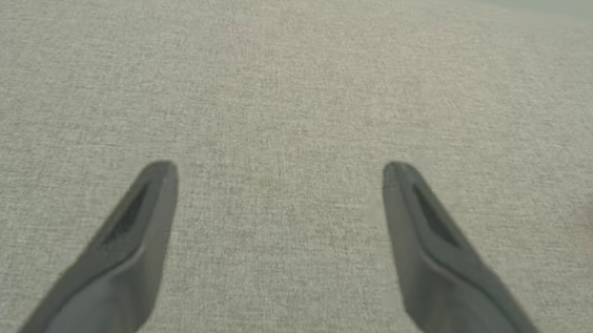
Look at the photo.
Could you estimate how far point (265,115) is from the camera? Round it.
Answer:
11 inches.
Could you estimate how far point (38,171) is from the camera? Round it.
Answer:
9 inches.
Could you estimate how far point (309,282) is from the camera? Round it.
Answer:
8 inches.
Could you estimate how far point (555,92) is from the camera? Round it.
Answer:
13 inches.
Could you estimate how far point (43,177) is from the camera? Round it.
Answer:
9 inches.
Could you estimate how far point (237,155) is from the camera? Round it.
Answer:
10 inches.
